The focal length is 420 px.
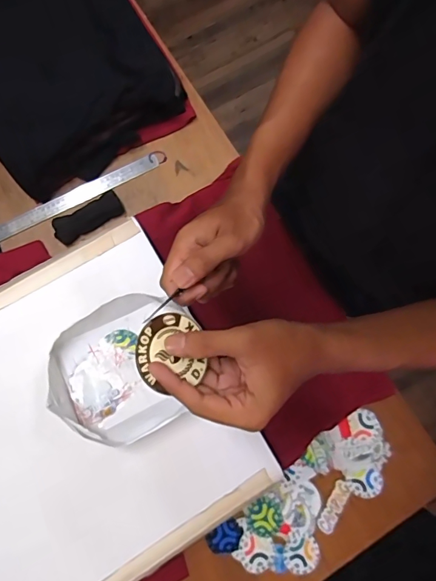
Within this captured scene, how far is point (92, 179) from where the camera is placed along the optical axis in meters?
0.76

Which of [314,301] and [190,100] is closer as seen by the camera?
[190,100]

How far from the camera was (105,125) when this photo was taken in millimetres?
694

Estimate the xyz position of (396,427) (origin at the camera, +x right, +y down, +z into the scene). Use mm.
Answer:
(287, 215, 752)

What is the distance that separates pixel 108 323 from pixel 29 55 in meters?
0.55

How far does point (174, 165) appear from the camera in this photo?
76.8 cm

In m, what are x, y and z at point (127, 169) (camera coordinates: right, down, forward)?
(-0.172, -0.228, 0.763)

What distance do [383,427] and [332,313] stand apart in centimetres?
23.3

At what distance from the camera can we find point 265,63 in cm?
165.8

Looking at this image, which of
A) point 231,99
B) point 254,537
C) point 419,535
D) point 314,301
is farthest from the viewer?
point 231,99

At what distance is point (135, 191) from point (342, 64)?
45.1 cm

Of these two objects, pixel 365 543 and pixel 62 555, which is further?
pixel 365 543

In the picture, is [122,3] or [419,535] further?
[419,535]

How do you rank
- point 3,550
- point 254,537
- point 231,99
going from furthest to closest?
1. point 231,99
2. point 254,537
3. point 3,550

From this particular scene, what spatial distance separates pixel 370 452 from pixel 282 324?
479mm

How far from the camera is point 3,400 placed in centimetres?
57.2

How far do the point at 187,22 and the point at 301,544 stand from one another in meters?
1.77

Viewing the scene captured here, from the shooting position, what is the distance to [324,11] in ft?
1.35

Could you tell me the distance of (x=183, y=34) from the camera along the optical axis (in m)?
1.62

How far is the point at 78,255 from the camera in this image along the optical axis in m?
0.59

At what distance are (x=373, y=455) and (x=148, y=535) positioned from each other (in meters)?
0.38

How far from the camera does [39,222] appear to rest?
74.7 cm

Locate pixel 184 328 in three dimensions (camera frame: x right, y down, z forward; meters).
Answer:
(-0.029, 0.030, 0.365)
